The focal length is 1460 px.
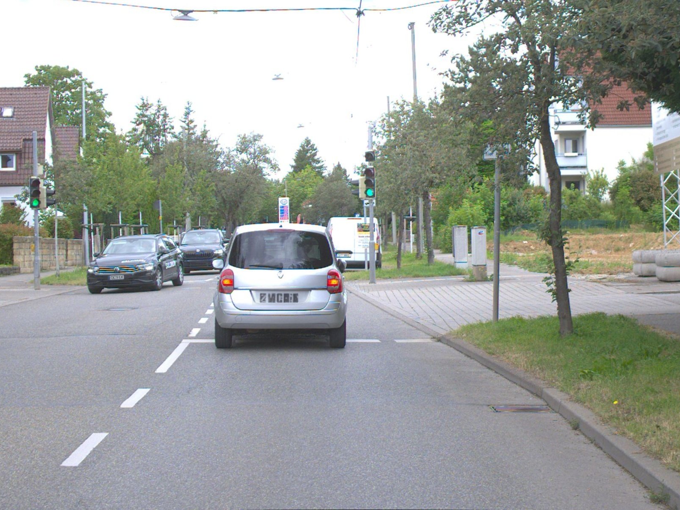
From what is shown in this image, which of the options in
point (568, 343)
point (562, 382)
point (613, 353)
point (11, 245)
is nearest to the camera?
point (562, 382)

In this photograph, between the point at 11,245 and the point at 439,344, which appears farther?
the point at 11,245

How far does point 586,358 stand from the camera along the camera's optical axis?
47.5 ft

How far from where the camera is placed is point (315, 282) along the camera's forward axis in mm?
17391

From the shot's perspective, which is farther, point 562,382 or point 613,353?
point 613,353

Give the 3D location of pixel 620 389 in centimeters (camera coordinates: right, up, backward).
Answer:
(230, -109, -1190)

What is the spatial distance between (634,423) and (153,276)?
27.7 metres

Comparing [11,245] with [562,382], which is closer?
[562,382]

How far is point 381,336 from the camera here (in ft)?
67.2

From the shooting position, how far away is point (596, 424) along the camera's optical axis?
10.7 m

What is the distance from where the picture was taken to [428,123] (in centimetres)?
4960

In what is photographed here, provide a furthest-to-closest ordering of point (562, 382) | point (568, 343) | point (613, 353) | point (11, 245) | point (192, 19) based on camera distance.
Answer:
1. point (11, 245)
2. point (192, 19)
3. point (568, 343)
4. point (613, 353)
5. point (562, 382)

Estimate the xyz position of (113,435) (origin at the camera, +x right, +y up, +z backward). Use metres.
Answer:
(-1.67, -1.32, -10.76)

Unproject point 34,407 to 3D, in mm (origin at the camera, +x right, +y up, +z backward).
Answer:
(-2584, -1284, -12353)

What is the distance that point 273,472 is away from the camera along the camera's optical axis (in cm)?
905

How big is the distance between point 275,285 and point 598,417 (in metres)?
6.91

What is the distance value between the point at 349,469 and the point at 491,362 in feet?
24.2

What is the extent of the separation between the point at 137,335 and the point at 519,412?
8.93 metres

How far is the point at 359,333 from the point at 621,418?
10326 millimetres

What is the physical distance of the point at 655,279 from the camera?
108 ft

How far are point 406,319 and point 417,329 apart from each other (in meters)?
2.87

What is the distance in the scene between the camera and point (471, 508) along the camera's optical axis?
8.02 metres

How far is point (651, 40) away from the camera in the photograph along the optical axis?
9271 millimetres
